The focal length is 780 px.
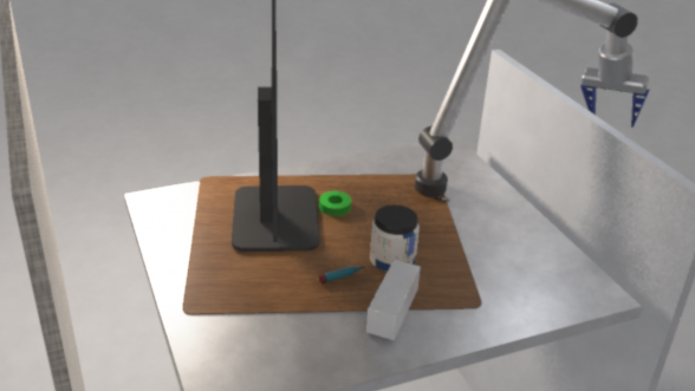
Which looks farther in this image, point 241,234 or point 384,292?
point 241,234

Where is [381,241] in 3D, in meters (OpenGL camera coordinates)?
(0.060, -0.083, -1.406)

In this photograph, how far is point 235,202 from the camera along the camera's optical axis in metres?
1.594

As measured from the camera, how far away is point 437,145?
1.592 meters

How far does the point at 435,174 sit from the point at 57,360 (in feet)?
2.988

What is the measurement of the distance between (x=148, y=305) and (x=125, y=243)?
1.147ft

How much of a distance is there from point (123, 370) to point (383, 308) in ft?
4.028

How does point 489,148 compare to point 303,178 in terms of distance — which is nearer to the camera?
point 303,178

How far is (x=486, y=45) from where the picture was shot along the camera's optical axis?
1.510 meters

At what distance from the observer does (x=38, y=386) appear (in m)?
2.165

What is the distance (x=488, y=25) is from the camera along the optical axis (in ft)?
4.889

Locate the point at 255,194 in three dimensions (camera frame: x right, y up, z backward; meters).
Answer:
(-0.192, 0.002, -1.623)

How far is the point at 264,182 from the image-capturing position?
58.57 inches

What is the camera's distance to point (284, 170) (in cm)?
173.0

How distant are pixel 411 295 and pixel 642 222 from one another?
45.8 centimetres

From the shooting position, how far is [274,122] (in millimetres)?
1164

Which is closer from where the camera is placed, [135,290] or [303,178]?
[303,178]

